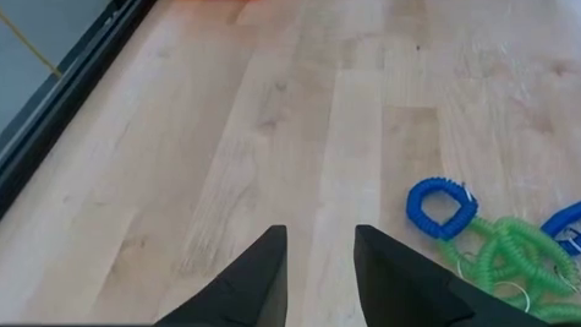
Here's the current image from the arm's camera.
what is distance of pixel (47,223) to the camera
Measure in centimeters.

30.6 cm

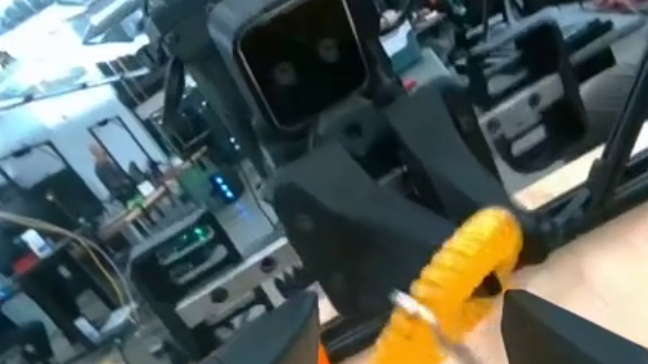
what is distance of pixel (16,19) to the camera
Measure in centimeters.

421.1 cm

